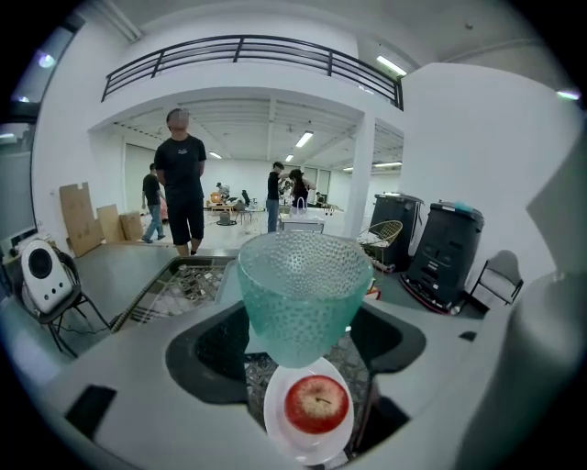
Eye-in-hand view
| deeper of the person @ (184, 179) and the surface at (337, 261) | the person @ (184, 179) |
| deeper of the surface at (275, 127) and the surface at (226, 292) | the surface at (275, 127) |
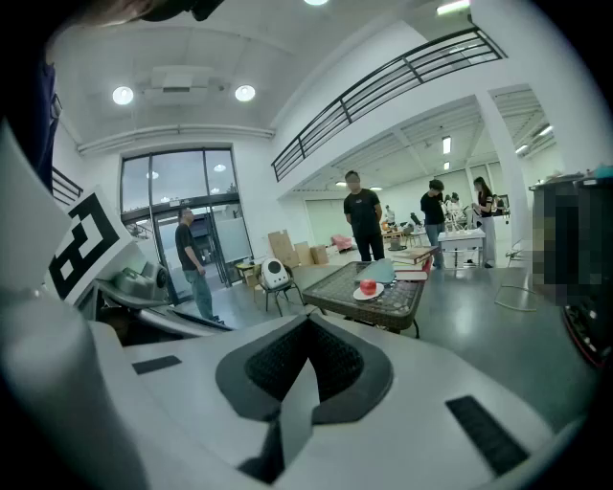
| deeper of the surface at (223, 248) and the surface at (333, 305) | the surface at (223, 248) |
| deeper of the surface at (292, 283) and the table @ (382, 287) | the surface at (292, 283) |
